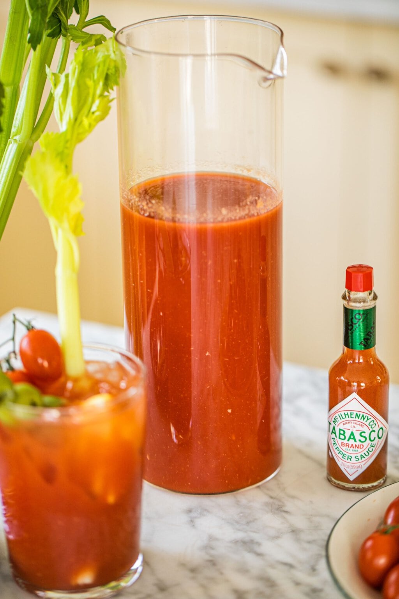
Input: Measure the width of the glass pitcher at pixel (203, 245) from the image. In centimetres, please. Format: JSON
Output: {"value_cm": 9.3}
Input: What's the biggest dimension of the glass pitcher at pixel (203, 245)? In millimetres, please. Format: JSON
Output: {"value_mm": 285}
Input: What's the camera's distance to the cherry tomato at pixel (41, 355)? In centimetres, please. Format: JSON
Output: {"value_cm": 62.2}
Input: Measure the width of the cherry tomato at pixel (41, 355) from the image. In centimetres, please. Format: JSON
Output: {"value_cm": 2.2}
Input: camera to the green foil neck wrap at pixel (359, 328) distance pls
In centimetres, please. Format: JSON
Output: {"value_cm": 68.2}
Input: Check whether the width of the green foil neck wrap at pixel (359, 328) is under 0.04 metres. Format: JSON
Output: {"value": true}
